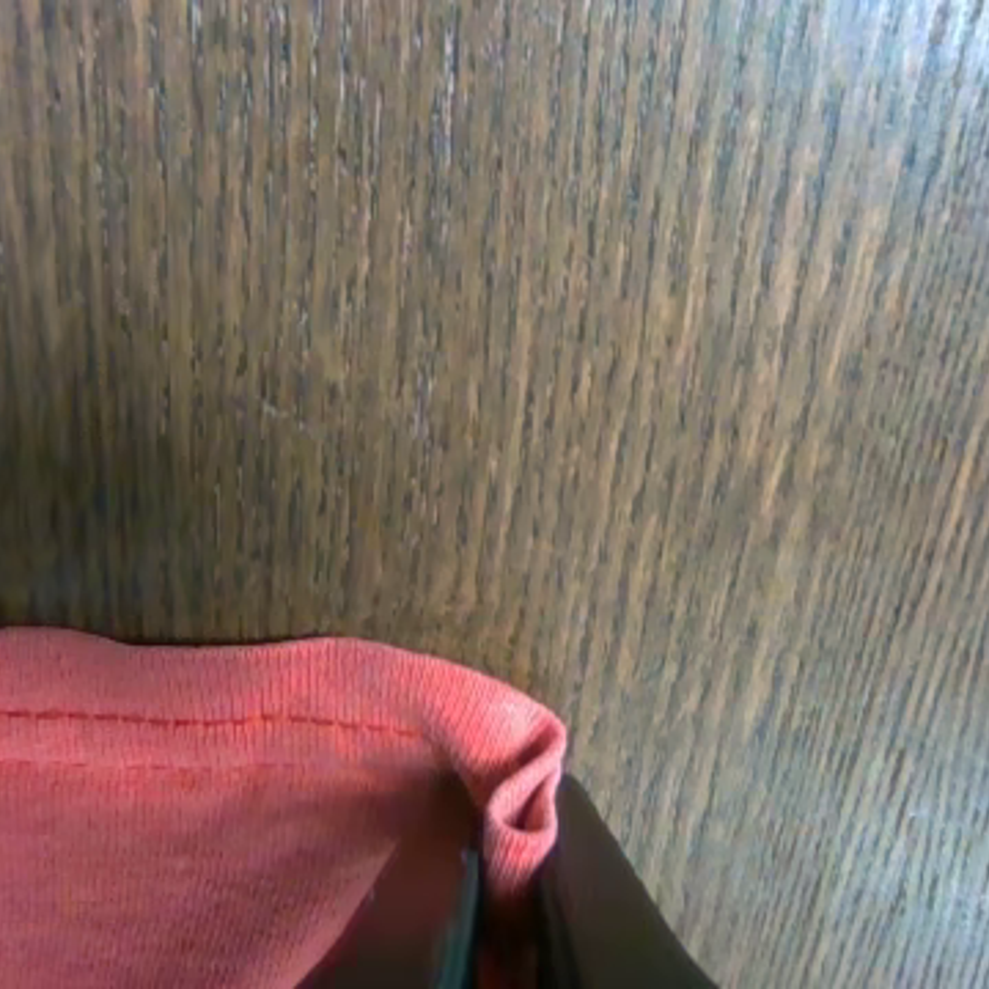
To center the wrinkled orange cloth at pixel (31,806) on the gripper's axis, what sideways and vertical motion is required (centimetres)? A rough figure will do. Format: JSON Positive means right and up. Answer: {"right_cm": -5, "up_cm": 1}
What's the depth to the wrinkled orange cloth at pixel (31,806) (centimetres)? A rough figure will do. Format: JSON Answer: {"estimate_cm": 9}
